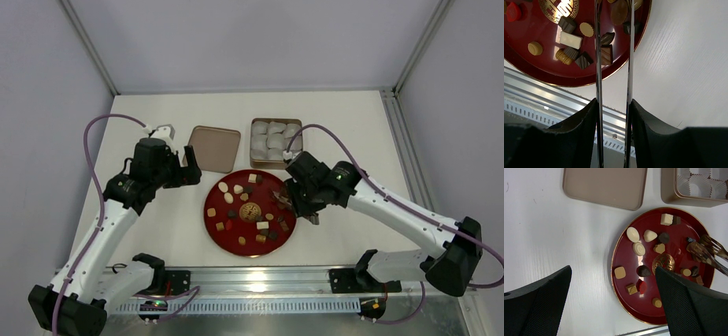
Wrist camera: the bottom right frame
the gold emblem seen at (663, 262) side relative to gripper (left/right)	right
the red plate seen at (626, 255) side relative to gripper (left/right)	right
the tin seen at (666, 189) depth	33 cm
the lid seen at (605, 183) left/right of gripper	left
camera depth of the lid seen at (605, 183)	32 cm
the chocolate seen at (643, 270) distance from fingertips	20 cm
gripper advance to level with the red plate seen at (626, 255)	13 cm
